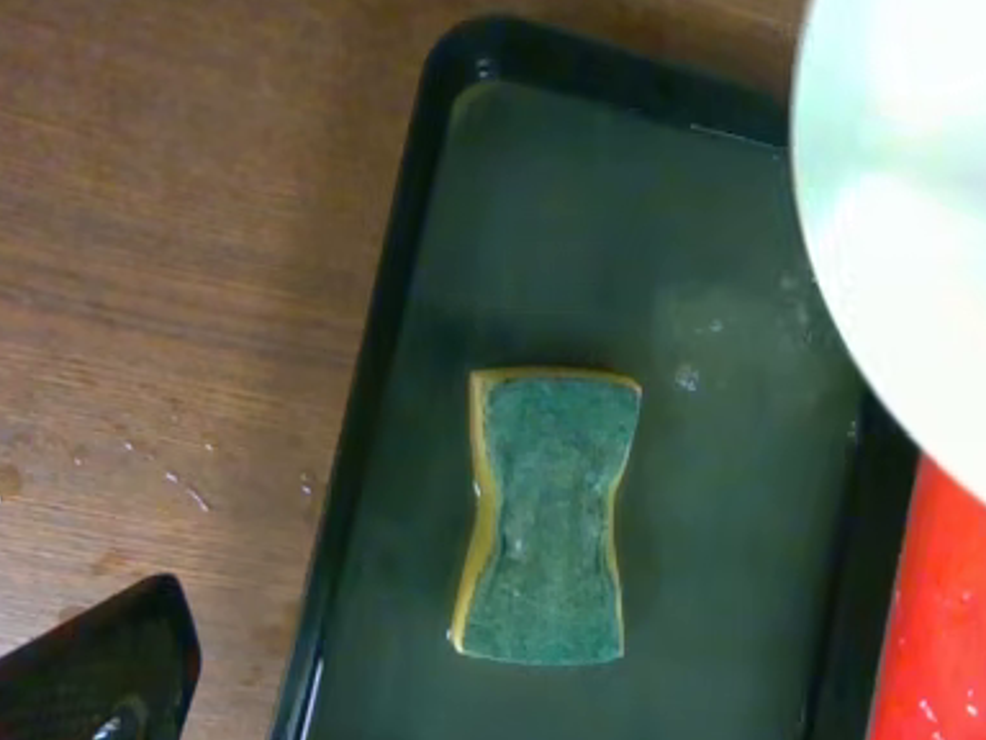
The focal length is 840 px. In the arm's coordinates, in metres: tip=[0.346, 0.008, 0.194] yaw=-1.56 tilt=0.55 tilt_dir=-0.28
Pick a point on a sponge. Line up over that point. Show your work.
Sponge: at (553, 414)
Going straight down, the gripper lands at: (512, 461)
Error right in the image ≈ 0.013 m
Error up in the image ≈ 0.016 m
Image right, in the arm's axes = (cos(yaw), sin(yaw)) = (cos(-1.56), sin(-1.56)) = (0.011, -1.000)
Image up, in the arm's axes = (-sin(yaw), cos(yaw)) = (1.000, 0.011)
Move = error right * image right + error up * image up = 0.013 * (0.011, -1.000) + 0.016 * (1.000, 0.011) = (0.016, -0.013) m
Target = tip + move = (0.346, 0.008) + (0.016, -0.013) = (0.362, -0.005) m
Length of the move = sqrt(0.016^2 + (-0.013)^2) = 0.021 m
Lined up already (within 0.02 m)? 0.021 >= 0.02, so no
